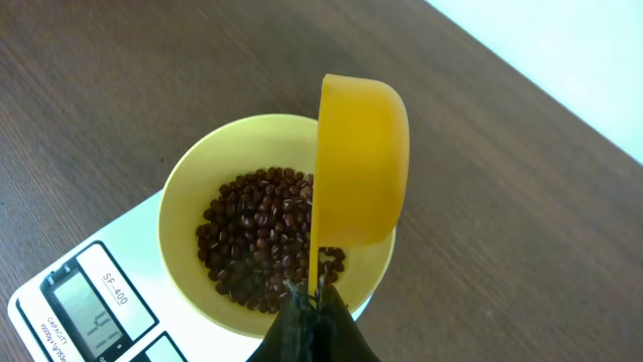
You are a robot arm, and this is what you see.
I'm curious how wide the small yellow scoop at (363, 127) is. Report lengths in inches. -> Probably around 1.1 inches.
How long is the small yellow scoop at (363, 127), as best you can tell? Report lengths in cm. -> Approximately 5.6 centimetres.
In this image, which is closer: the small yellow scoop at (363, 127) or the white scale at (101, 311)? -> the small yellow scoop
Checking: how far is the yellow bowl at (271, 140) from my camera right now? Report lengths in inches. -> Roughly 7.9 inches from the viewpoint.
